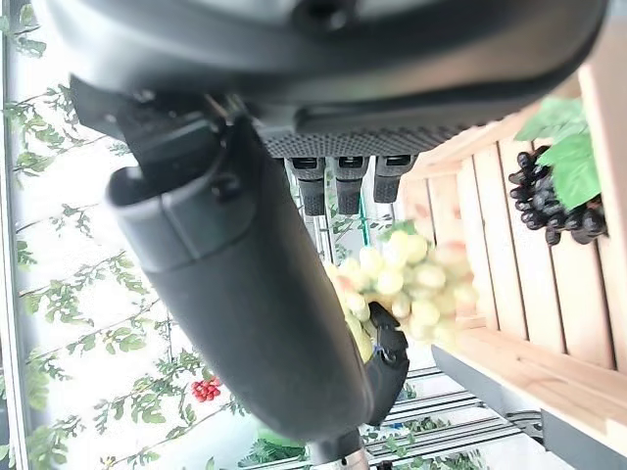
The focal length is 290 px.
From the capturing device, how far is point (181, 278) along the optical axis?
2.60 inches

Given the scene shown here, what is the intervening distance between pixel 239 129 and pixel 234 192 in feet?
0.04

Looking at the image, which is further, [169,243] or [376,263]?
[376,263]

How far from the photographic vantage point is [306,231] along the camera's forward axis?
8.1cm

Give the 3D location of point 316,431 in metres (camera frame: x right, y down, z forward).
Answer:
(0.001, 0.061, 0.096)

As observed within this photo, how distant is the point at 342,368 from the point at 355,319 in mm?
236

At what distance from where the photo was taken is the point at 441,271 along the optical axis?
294 millimetres

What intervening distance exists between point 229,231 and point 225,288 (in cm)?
1.4

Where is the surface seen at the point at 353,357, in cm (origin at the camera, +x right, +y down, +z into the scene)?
(1.3, 3.7, 9.5)

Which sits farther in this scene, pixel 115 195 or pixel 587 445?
pixel 587 445

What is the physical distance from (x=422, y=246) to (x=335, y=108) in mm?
249

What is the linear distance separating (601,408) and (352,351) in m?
0.37

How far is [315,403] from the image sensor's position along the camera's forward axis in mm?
89

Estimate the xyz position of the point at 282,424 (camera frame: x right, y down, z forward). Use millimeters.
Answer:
(-9, 56, 91)

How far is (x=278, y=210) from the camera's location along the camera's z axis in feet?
0.23

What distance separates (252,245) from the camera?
0.07 metres

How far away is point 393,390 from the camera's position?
30.7 centimetres

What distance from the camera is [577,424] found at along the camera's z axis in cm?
27.7

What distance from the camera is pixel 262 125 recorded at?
0.222 feet

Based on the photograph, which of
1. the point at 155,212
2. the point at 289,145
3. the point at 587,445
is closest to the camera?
the point at 155,212

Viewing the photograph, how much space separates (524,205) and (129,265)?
3.918 ft

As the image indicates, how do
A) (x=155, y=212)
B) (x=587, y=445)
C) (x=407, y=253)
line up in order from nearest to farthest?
1. (x=155, y=212)
2. (x=407, y=253)
3. (x=587, y=445)
